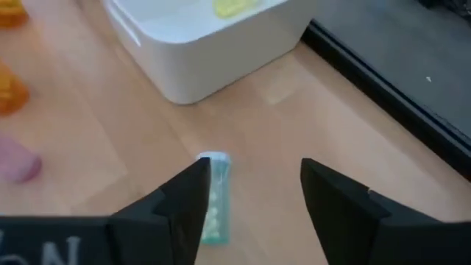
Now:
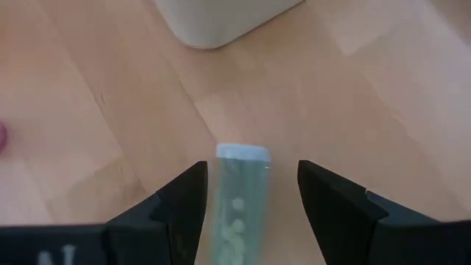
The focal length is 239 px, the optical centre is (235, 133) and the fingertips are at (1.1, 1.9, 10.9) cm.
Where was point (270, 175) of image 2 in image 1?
[232, 183]
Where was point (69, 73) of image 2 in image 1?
[88, 120]
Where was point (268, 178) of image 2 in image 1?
[231, 182]
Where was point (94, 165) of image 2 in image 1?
[106, 181]
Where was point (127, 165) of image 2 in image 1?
[132, 179]
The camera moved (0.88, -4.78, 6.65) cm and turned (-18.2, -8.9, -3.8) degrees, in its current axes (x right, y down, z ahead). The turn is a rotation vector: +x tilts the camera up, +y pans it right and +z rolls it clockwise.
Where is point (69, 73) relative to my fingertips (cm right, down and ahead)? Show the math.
Match in image 1: (88, 120)
Lens distortion: small
Without the rotation = (88, 120) rotated by (18.2, 8.9, 3.8) degrees = (130, 35)
Parallax in x = 130 - 69 = 61 px
Pixels from centre = 130 - 235 = -105 px
Depth = (focal length * move right - pixels from centre * move ahead) / parallax = (239 * 0.88 - (-105) * 6.65) / 61 = (210.32 - (-698.25)) / 61 = 908.57 / 61 = 14.9 cm
Right of the camera ≈ -10.5 cm
Down from the camera ≈ -3.8 cm
Offset = (right, down, depth) - fingertips = (-10.5, -3.8, 14.9) - (1.1, 1.9, 10.9) = (-11.6, -5.7, 4.0) cm
Between the fingers? no
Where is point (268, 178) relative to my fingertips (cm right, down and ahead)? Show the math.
Match in image 1: (231, 182)
Lens distortion: small
Without the rotation = (231, 182) rotated by (18.2, 8.9, 3.8) degrees = (268, 106)
Parallax in y = 106 - 178 = -72 px
Pixels from centre = 106 - 133 = -27 px
Depth = (focal length * move down - pixels from centre * move ahead) / parallax = (239 * (-4.78) - (-27) * 6.65) / (-72) = (-1142.42 - (-179.55)) / (-72) = -962.87 / (-72) = 13.4 cm
Right of the camera = (x - centre x) * depth / focal length = (268 - 235) * 13.4 / 239 = 1.9 cm
Down from the camera = (y - centre y) * depth / focal length = (178 - 133) * 13.4 / 239 = 2.5 cm
Offset = (right, down, depth) - fingertips = (1.9, 2.5, 13.4) - (1.1, 1.9, 10.9) = (0.8, 0.6, 2.5) cm
Between the fingers? no
